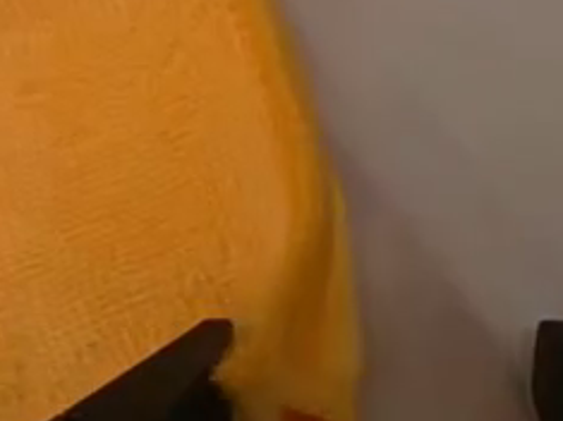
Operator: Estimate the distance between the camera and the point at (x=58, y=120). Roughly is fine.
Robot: 5 inches
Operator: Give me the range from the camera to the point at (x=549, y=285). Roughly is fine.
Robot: 4 inches
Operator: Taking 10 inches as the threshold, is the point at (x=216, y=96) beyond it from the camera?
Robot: no
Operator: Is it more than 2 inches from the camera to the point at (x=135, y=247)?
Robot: yes
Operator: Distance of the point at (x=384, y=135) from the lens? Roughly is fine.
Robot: 5 inches
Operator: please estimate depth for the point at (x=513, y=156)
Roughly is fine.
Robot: 5 inches
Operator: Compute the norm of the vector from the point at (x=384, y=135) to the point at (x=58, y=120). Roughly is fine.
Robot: 2 inches
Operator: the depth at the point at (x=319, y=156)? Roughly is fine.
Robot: 5 inches
